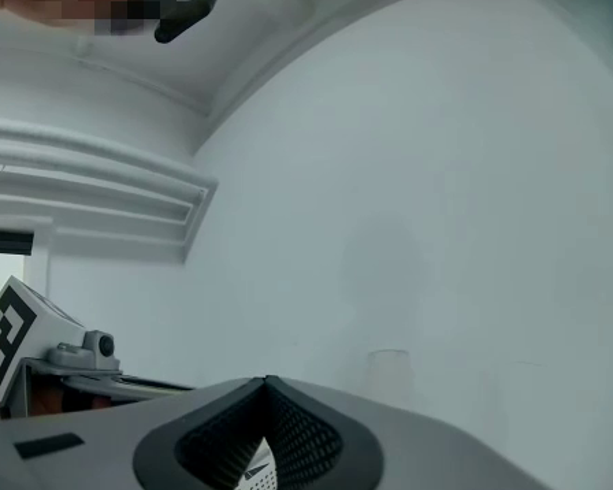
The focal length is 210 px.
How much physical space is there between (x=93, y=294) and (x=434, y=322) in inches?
66.37

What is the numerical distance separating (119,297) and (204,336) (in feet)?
2.063

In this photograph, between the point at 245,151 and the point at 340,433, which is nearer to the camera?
the point at 340,433

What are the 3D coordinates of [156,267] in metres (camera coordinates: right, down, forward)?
(-1.057, 0.133, 1.228)

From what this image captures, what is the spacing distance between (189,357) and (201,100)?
8.027 ft

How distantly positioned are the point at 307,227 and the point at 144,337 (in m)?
1.258

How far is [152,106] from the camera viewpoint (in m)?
1.414

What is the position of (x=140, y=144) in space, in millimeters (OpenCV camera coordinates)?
(-1247, -847, 1258)

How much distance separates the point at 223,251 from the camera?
3.618ft

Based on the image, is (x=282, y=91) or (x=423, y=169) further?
(x=282, y=91)

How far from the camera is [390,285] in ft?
1.990

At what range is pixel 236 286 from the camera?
3.263ft

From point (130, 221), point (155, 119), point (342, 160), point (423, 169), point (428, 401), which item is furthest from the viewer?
point (155, 119)

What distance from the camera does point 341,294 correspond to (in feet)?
2.251

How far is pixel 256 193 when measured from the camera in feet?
3.299

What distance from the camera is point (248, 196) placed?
3.418 feet

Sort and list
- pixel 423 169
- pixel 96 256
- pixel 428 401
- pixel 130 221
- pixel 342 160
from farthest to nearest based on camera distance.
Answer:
pixel 130 221, pixel 96 256, pixel 342 160, pixel 423 169, pixel 428 401

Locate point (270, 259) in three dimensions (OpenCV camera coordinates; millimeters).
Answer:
(-157, 61, 890)

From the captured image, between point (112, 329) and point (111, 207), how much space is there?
82.4cm

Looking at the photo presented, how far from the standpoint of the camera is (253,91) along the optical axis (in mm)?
1402

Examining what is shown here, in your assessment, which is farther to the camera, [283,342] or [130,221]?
[130,221]

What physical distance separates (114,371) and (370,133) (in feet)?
2.879

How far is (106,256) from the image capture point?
3.170 ft
